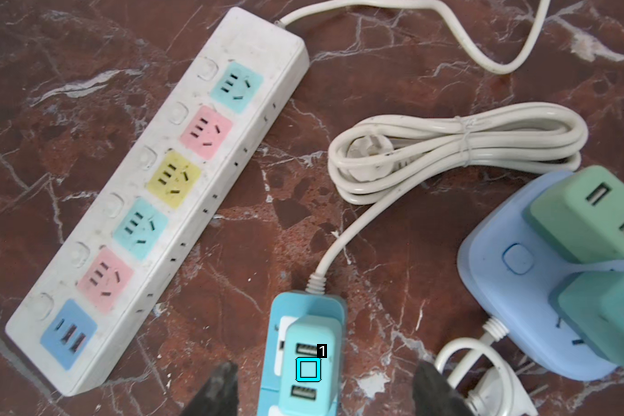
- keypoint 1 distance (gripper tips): 6 centimetres
